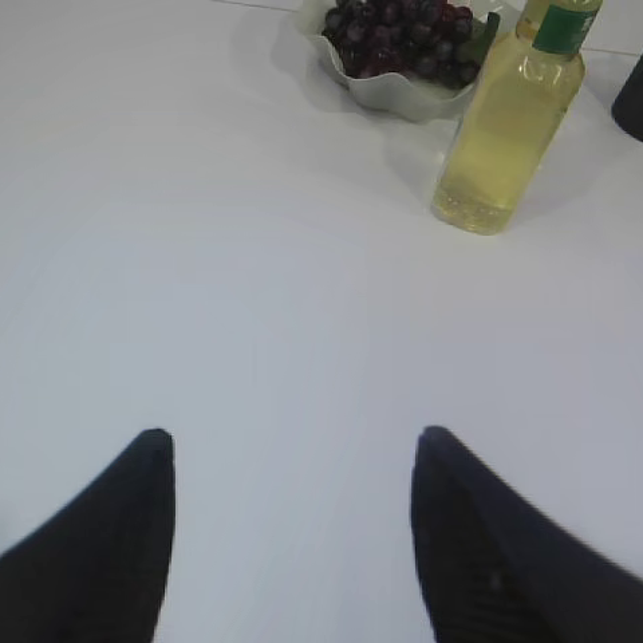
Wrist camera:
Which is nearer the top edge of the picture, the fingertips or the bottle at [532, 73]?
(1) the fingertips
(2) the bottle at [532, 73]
(2)
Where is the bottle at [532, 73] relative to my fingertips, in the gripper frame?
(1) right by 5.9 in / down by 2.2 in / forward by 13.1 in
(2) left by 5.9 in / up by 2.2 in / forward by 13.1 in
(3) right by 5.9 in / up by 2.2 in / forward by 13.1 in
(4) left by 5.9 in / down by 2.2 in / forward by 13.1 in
(3)
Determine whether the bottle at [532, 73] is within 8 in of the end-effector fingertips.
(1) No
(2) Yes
(1)
